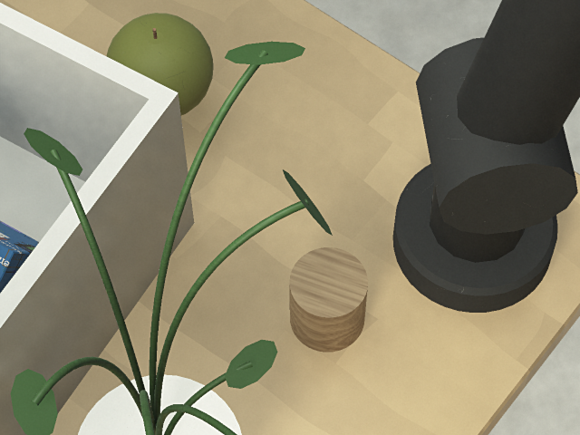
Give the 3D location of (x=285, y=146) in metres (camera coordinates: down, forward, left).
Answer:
(-0.053, 1.128, 0.004)

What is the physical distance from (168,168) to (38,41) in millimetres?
117

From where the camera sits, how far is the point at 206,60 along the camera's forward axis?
110.2 centimetres

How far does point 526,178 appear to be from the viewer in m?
0.917

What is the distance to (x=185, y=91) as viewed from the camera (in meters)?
1.092

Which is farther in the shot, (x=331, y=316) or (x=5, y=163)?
(x=5, y=163)

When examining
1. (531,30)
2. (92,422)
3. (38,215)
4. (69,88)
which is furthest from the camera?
(38,215)

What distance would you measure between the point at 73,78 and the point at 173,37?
0.128m

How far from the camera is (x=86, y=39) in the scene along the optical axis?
1176 mm

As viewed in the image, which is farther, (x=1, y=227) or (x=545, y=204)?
(x=1, y=227)

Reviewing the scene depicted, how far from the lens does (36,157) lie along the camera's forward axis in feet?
3.678

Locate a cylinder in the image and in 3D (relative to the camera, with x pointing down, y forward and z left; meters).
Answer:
(328, 299), at (0.055, 1.004, -0.026)

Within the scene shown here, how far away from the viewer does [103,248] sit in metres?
0.959

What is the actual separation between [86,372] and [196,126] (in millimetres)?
213

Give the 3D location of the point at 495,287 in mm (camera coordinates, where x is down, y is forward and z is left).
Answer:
(48, 1032, -140)

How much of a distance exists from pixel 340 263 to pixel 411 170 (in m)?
0.132

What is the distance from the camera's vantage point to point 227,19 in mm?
1185

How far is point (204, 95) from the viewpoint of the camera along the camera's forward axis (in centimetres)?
111.8
